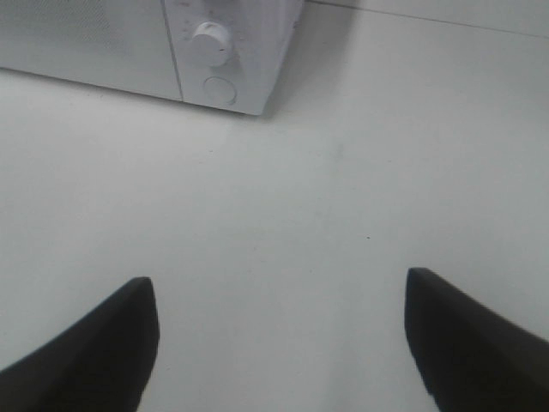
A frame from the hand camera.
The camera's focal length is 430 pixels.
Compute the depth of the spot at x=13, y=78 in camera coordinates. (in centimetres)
50.6 cm

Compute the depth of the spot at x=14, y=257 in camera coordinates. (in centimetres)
38.7 cm

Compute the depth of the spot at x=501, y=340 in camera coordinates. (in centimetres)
8.7 cm

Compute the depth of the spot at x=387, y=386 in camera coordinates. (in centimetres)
34.1 cm

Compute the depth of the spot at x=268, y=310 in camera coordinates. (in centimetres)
37.0 cm

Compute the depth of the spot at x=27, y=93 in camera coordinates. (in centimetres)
49.2 cm

